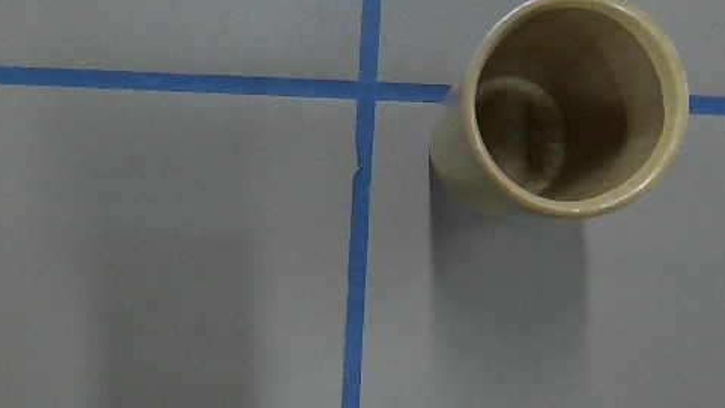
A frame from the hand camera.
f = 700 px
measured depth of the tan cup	365 mm
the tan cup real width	82 mm
